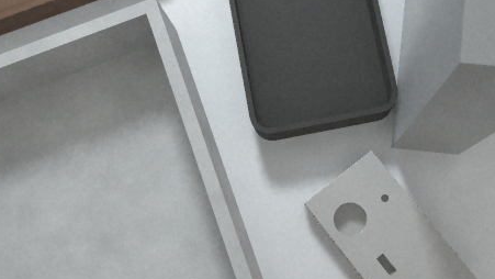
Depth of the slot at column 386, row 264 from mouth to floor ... 8 mm
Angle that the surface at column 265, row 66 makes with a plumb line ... 90 degrees
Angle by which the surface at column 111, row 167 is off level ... 0 degrees
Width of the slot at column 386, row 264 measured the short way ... 6 mm
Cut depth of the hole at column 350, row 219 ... 9 mm
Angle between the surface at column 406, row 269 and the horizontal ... 0 degrees
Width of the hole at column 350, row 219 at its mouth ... 23 mm
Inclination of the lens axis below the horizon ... 76 degrees
